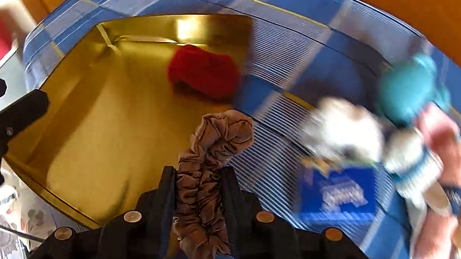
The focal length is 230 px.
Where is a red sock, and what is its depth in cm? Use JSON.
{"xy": [203, 74], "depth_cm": 25.6}
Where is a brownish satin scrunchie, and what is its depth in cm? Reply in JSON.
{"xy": [209, 182], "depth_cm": 11.5}
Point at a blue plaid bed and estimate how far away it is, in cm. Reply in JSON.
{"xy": [278, 45], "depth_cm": 29.1}
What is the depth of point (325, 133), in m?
0.176
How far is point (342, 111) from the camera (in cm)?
17.5
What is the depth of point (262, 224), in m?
0.073
